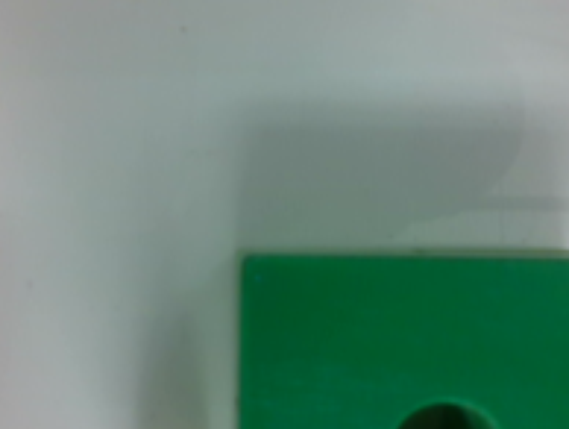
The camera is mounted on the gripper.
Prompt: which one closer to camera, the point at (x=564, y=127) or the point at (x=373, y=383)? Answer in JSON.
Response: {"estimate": "point at (x=373, y=383)"}

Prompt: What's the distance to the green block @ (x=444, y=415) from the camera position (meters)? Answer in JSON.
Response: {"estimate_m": 0.131}

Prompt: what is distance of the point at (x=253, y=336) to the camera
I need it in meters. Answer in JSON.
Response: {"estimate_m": 0.112}

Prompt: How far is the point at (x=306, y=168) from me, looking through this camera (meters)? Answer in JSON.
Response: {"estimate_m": 0.139}

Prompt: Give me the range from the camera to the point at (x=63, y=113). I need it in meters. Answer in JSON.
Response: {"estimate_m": 0.136}

